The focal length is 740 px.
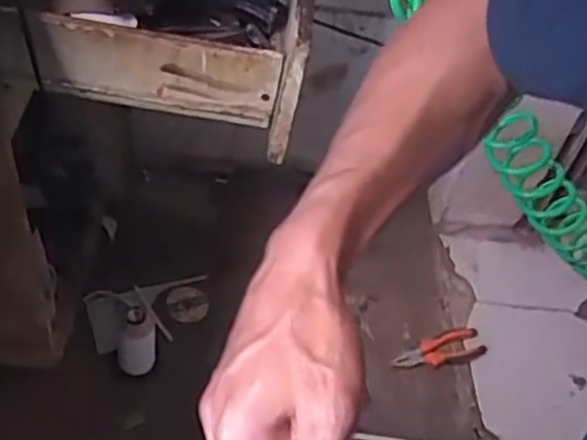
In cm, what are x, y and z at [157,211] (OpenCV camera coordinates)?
(-25.0, -1.5, 135.3)

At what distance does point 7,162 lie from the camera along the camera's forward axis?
2.549 feet

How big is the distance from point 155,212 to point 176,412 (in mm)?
401

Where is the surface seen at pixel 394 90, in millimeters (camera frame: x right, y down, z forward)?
(54, -70, 402)

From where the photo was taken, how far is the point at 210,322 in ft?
3.968

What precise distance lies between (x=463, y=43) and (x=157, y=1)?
0.368 meters

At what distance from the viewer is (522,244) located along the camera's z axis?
1.470 m

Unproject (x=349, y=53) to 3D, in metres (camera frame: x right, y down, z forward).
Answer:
(0.098, -0.295, 1.313)

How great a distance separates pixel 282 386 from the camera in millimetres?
334

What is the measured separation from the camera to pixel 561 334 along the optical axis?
1335 mm

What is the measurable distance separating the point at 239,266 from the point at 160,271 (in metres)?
0.138

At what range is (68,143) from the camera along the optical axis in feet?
4.076

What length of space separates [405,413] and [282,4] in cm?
70.5

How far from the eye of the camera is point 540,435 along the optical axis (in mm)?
1182

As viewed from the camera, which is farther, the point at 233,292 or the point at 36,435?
the point at 233,292

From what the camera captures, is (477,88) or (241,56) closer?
(477,88)

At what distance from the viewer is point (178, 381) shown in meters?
1.130

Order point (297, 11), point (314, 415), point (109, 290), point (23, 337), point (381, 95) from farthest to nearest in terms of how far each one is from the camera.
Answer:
point (109, 290) → point (23, 337) → point (297, 11) → point (381, 95) → point (314, 415)

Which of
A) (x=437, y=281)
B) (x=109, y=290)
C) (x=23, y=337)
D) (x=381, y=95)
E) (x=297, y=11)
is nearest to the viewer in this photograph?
(x=381, y=95)

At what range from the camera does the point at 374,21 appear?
1.263 m

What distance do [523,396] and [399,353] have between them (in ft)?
0.672

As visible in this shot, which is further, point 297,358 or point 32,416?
point 32,416

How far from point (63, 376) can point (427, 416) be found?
562 mm
